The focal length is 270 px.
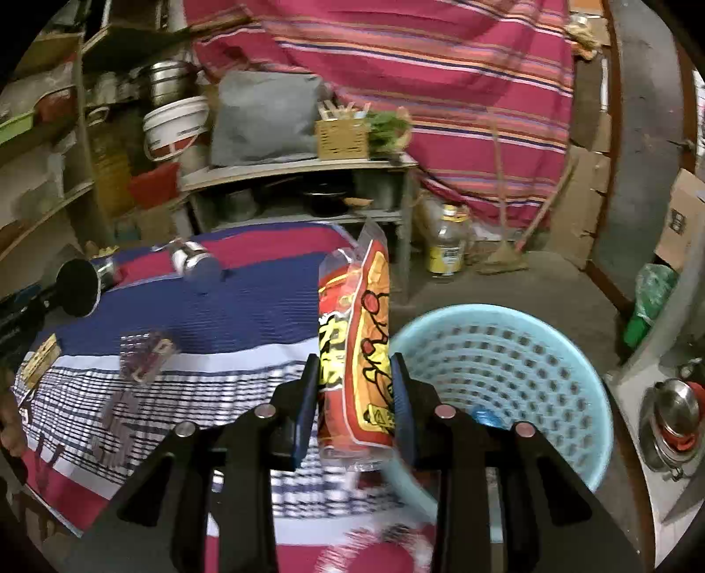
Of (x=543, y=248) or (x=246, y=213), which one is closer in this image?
(x=246, y=213)

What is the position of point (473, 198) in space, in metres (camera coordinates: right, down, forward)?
(0.593, -0.453, 1.205)

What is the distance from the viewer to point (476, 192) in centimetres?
119.1

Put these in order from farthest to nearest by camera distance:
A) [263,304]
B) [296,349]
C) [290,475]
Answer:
[263,304], [296,349], [290,475]

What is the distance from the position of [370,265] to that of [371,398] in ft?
0.208

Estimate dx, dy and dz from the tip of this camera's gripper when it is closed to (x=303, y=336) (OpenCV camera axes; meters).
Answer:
(-0.054, 0.013, 0.152)

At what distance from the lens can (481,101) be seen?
94.3 cm

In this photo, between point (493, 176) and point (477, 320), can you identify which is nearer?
point (477, 320)

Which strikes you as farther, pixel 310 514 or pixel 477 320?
pixel 477 320

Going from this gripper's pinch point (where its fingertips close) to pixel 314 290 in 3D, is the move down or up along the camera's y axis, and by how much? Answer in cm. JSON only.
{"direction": "up", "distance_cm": 3.6}

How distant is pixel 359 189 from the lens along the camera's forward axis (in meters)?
0.930

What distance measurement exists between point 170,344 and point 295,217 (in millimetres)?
730

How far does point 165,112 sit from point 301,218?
0.731 meters

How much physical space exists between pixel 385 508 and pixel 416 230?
1.166 metres

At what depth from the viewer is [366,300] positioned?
124 mm

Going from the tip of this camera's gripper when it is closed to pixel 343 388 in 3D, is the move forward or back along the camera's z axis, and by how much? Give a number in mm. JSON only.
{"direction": "back", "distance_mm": 29}

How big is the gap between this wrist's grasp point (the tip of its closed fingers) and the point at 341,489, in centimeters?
11.0

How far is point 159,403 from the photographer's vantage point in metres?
0.214

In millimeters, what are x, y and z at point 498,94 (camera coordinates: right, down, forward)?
(692, -933, 909)

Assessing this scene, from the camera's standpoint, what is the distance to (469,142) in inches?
41.79

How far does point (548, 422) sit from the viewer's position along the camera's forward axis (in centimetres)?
24.7

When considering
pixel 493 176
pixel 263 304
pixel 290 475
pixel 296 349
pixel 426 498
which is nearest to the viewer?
pixel 426 498

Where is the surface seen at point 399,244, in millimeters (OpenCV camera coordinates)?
(163, -160, 940)

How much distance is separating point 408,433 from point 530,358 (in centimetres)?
29.2

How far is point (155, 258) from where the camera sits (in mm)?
452

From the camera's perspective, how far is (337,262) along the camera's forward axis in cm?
14.0

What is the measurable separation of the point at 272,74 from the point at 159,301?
2.603 feet
